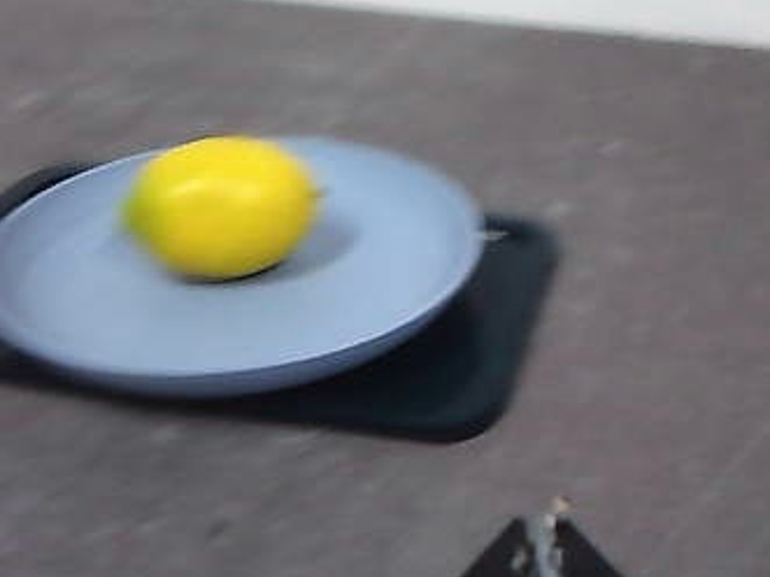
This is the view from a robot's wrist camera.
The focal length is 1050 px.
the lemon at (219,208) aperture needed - 7.4cm
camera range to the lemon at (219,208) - 41.3cm
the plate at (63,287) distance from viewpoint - 43.4cm
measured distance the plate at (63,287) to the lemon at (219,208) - 7.9cm
